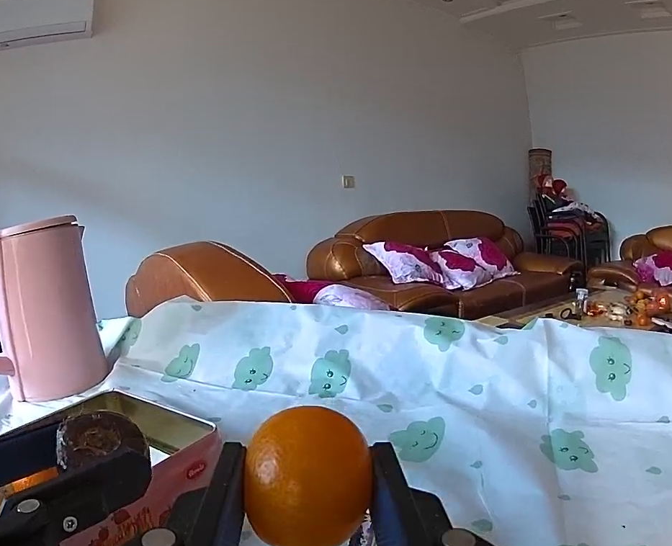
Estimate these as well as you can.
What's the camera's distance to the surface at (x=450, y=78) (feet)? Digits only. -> 12.2
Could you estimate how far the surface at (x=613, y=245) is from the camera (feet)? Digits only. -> 12.6
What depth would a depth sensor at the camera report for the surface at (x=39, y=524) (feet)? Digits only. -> 0.3
